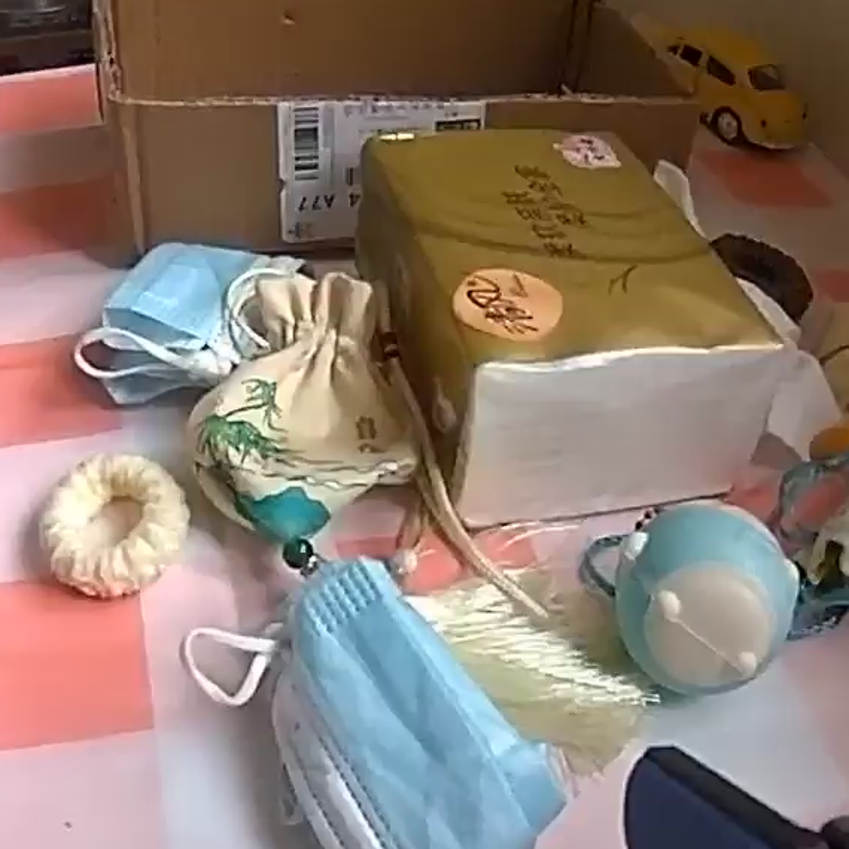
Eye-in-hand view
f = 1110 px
Suppose another picture is butted against this photo's right edge. Is the cream scrunchie nearer that shared border than the opposite edge? No.
Is the blue round toy closest to the left or right edge of the photo? Right.
Pulling a blind down over this picture from the top, which disappears first: the blue round toy or the blue face mask? The blue round toy.
If you edit the photo so the blue round toy and the cream scrunchie trade places, would the blue round toy then be on the left or right of the cream scrunchie? Left.
If the photo were rotated 90 degrees clockwise, would the gold tissue pack appear above or below the cream drawstring pouch? Below.
For someone standing across from the camera and looking straight back at it, is the gold tissue pack to the left or right of the blue face mask? Left.
